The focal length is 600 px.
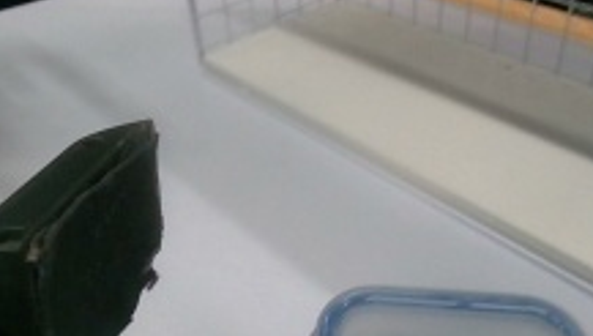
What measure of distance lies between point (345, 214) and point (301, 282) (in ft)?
0.174

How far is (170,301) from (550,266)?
0.183 meters

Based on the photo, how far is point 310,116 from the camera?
384mm

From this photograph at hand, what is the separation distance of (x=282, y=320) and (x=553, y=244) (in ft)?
0.439

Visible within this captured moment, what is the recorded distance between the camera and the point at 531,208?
0.302 m

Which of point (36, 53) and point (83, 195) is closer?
point (83, 195)

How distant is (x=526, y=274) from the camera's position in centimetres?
28.7

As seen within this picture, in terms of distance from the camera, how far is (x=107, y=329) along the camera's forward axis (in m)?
0.084

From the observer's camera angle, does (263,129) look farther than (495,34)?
No

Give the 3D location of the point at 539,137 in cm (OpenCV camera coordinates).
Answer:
(14.8, -1.8, 35.0)

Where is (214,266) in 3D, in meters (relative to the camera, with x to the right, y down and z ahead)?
(-0.040, 0.049, 0.305)

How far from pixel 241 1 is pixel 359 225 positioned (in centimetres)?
32.2

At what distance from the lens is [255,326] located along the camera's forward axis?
0.274m

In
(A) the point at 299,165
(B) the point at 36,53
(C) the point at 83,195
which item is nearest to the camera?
(C) the point at 83,195

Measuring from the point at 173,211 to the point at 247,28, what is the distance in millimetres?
233

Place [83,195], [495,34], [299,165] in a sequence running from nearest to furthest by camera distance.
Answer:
1. [83,195]
2. [299,165]
3. [495,34]

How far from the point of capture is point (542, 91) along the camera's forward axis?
0.390 meters

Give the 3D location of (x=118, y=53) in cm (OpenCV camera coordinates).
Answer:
(-14.6, -9.6, 49.7)

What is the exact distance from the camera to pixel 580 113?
0.366 meters

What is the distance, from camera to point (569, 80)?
0.398 meters

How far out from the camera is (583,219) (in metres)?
0.293

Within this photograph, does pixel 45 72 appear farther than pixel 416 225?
Yes

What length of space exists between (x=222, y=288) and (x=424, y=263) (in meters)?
0.100
